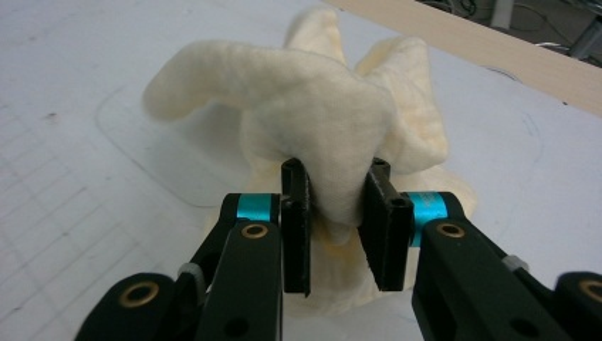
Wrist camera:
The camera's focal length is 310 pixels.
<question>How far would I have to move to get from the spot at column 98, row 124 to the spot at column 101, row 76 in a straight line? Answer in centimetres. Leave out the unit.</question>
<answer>5.6</answer>
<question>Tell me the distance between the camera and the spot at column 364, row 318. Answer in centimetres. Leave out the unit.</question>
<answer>15.1</answer>
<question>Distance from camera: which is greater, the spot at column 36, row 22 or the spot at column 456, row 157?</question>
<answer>spot at column 36, row 22</answer>
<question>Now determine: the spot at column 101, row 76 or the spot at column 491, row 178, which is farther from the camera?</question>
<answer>spot at column 101, row 76</answer>
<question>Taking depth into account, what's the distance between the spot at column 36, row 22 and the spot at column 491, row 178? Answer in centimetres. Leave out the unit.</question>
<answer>42.1</answer>
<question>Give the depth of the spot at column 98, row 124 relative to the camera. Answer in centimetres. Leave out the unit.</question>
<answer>22.5</answer>
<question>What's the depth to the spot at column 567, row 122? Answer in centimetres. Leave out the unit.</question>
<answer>21.4</answer>
